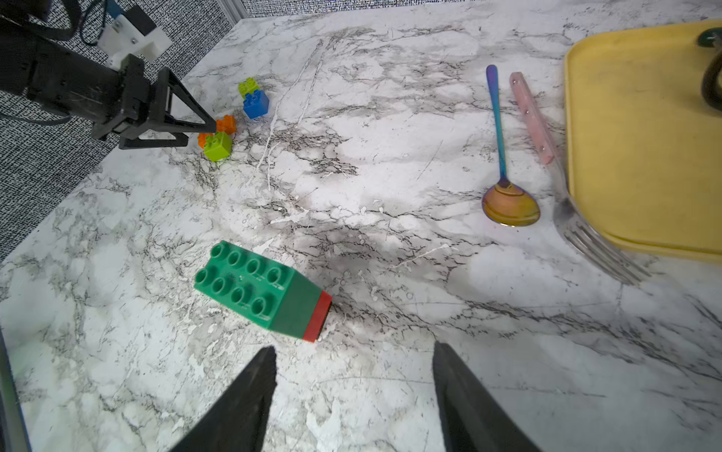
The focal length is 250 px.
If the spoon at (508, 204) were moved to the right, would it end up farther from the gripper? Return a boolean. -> true
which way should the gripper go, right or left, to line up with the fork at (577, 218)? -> right
